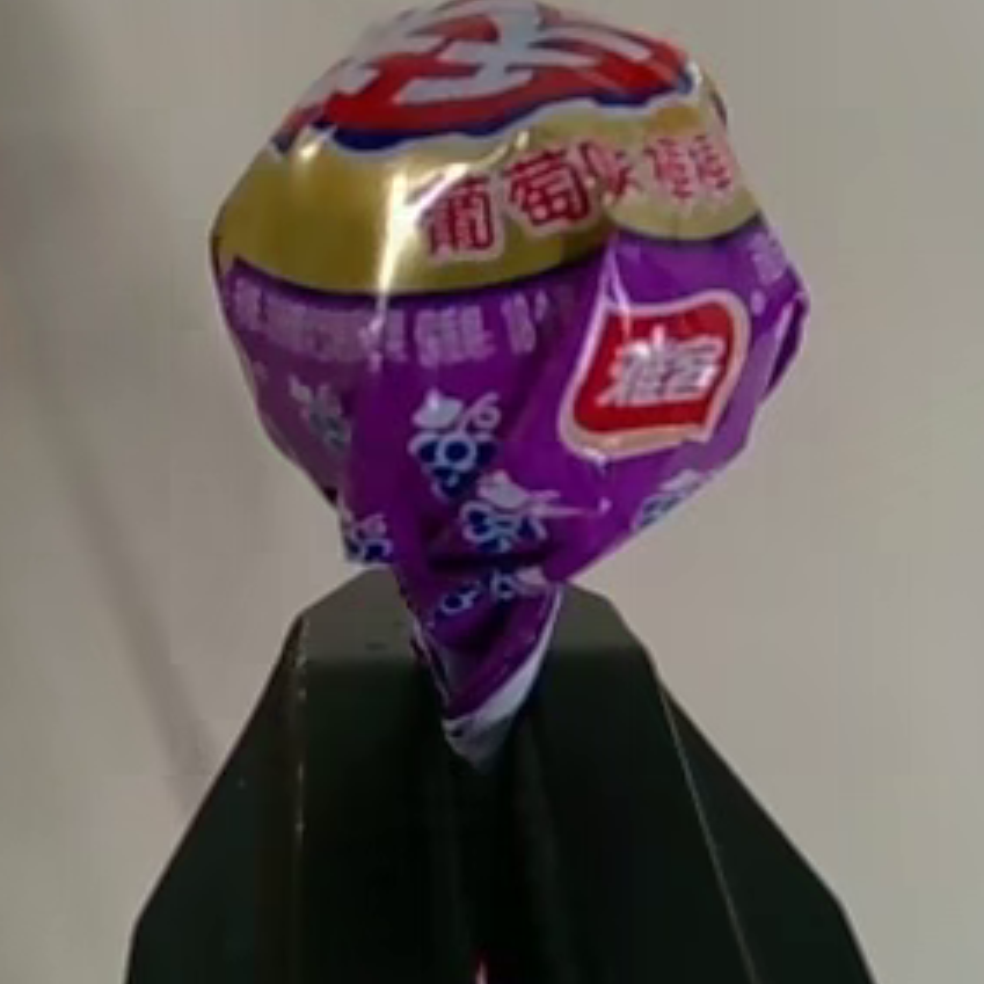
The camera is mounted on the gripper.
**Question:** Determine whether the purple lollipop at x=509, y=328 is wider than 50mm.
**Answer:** No.

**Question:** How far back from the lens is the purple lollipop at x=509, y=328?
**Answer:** 2.6in.

